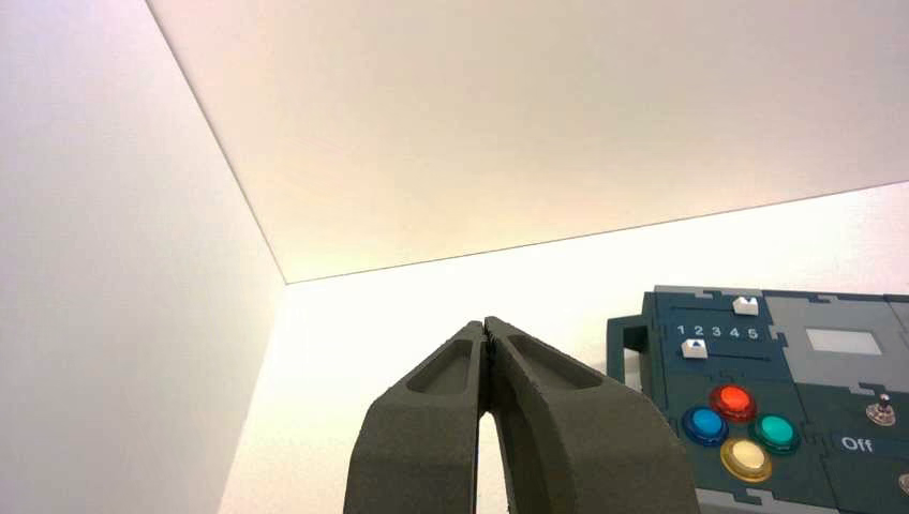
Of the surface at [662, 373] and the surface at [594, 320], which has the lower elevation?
surface at [594, 320]
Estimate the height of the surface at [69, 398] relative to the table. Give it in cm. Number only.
20.0
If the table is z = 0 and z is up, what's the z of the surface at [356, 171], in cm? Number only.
15.5
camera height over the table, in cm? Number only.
44.9
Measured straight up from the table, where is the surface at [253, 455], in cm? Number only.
0.0
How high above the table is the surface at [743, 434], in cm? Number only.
8.5
